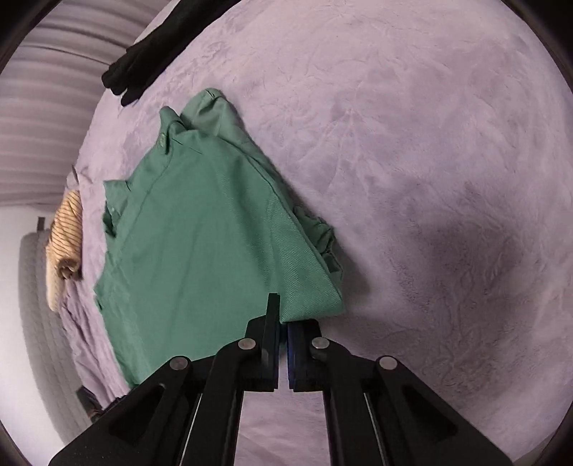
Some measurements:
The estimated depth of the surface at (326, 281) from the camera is eleven centimetres.
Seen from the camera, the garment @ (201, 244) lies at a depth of nineteen centimetres.
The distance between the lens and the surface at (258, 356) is seven centimetres.
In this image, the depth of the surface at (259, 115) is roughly seventeen centimetres.
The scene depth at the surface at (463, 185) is eight centimetres.
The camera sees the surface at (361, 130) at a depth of twelve centimetres.
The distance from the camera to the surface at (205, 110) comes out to nineteen centimetres.
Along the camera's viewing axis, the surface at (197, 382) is six centimetres out.
